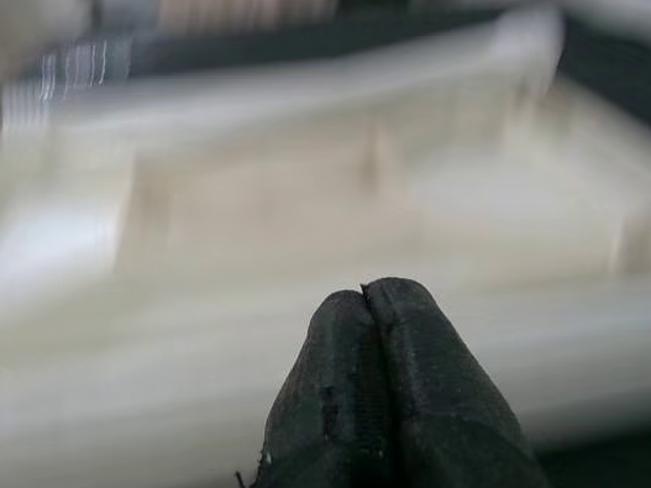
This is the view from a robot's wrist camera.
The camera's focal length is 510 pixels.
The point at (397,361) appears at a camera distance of 0.070m.
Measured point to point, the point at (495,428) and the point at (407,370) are 0.013m apart.
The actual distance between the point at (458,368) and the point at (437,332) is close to 0.008m.
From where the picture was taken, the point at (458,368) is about 0.068m away.
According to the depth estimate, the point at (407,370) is 0.067m from the camera.
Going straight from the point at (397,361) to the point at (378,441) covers 0.013m.
